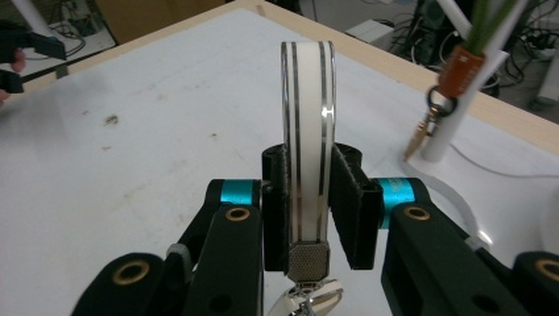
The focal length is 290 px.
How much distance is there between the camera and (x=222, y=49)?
49.7 cm

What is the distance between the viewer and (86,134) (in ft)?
1.238

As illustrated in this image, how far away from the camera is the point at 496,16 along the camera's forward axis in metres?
0.172

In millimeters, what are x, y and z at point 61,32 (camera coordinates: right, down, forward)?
(-1427, -822, 1862)

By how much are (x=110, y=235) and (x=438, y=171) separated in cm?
32.5

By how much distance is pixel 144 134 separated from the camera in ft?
1.205

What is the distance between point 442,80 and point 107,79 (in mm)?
479

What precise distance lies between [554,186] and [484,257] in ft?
0.934

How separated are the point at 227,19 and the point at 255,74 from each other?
217 mm

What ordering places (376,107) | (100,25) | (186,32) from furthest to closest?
(100,25) → (186,32) → (376,107)

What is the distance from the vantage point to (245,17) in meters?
0.573

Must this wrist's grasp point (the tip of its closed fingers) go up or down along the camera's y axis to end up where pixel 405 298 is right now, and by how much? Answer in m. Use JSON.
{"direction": "down", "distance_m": 0.024}

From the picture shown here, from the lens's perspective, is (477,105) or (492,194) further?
(477,105)

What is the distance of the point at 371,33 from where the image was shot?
1473 mm

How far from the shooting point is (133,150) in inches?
13.78

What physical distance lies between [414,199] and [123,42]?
198.2 cm

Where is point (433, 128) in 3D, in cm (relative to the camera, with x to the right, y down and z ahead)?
(13.3, -2.5, 24.7)

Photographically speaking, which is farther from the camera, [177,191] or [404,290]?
[177,191]

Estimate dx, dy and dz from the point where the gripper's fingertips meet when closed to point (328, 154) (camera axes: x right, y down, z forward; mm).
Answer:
(7, -7, -23)

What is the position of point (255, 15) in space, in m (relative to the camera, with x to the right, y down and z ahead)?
(-0.049, -0.288, 0.576)

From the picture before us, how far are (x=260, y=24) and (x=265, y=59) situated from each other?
0.430 feet

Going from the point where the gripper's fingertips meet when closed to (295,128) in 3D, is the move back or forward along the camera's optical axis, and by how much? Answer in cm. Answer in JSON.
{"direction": "back", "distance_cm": 2.4}

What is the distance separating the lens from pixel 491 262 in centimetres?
6.1

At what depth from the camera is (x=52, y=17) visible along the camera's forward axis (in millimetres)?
1834

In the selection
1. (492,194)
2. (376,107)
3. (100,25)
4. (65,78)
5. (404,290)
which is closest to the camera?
(404,290)

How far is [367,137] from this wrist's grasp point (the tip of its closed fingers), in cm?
24.0

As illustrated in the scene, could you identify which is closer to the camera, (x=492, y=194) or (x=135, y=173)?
(x=492, y=194)
